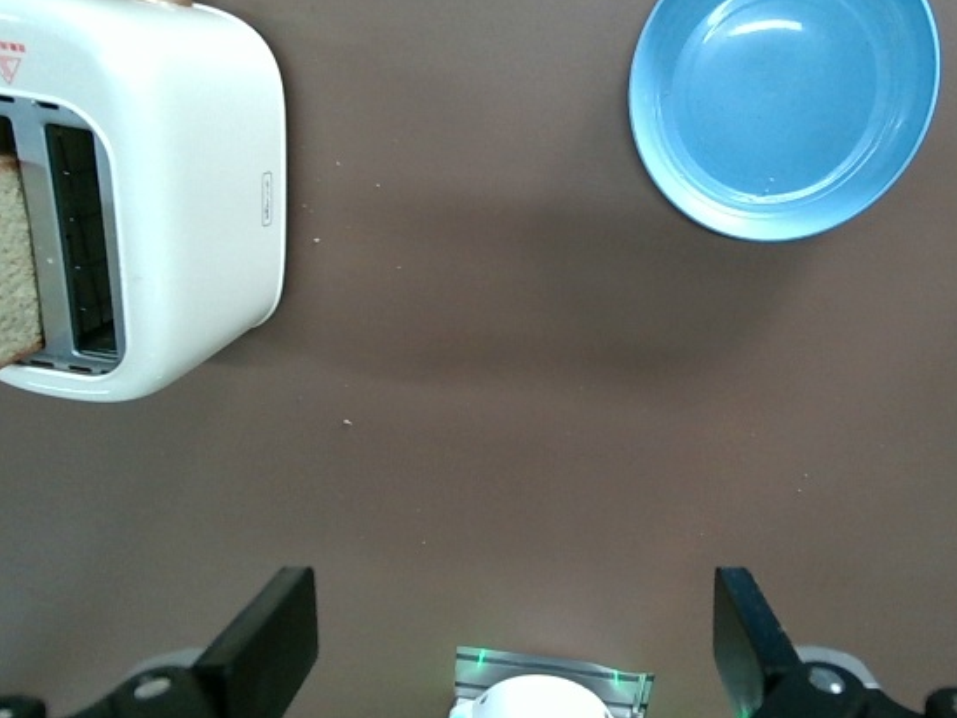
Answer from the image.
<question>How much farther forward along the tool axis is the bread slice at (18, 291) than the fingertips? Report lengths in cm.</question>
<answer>around 20.2cm</answer>
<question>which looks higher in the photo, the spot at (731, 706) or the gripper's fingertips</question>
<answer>the gripper's fingertips</answer>
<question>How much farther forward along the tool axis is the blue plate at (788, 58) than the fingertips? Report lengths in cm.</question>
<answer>around 30.5cm</answer>
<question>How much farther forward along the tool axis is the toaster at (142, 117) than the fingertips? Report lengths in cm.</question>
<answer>around 18.5cm</answer>
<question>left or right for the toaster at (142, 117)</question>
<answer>left</answer>
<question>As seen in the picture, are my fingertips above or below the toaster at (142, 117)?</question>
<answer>below</answer>
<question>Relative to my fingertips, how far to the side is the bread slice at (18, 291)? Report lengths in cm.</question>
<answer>28.2cm to the left</answer>
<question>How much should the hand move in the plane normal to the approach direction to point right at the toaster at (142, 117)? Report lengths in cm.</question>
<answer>20.0cm to the left / 15.1cm up</answer>
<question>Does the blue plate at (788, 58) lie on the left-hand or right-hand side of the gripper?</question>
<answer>right</answer>
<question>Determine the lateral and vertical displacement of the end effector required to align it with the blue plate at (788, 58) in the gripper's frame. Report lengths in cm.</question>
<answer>16.2cm to the right / 21.5cm up</answer>
